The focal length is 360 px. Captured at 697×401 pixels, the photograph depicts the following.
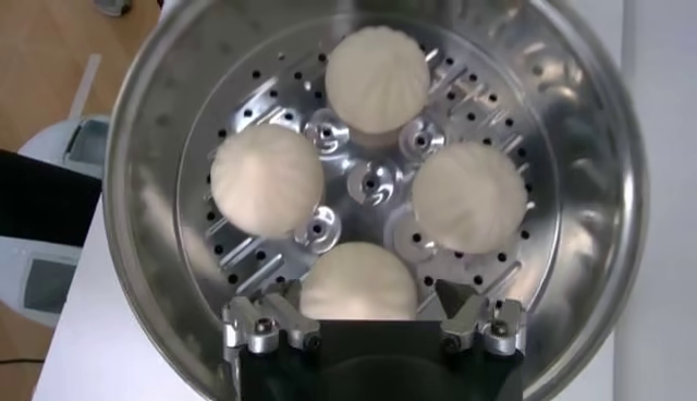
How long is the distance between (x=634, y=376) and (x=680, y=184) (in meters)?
0.207

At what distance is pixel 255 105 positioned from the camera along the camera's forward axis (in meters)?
0.275

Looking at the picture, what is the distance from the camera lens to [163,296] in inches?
7.67

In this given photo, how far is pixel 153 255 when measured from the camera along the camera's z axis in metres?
0.209

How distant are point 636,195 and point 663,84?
317 mm

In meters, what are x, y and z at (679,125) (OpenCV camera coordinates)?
(0.353, -0.085, 0.387)

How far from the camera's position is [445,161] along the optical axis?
0.237 m

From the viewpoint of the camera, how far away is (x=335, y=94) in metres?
0.254

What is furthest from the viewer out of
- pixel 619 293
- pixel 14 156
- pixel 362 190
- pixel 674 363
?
pixel 14 156

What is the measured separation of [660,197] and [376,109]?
13.48 inches

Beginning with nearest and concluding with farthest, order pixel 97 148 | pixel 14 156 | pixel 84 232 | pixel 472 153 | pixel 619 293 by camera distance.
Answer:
1. pixel 619 293
2. pixel 472 153
3. pixel 14 156
4. pixel 84 232
5. pixel 97 148

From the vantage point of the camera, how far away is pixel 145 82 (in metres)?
0.207

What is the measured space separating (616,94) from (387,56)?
13.6 centimetres

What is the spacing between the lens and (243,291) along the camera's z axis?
249 millimetres

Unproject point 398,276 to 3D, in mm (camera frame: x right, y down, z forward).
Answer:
(31, 48, 245)

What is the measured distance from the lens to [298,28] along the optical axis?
285 millimetres

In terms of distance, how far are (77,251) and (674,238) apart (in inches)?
44.67

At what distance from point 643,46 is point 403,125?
380mm

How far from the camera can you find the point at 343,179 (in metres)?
0.266

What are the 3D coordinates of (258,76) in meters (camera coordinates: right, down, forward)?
(-0.074, -0.100, 0.282)

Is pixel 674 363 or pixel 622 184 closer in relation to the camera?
pixel 622 184

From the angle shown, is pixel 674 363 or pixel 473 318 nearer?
pixel 473 318
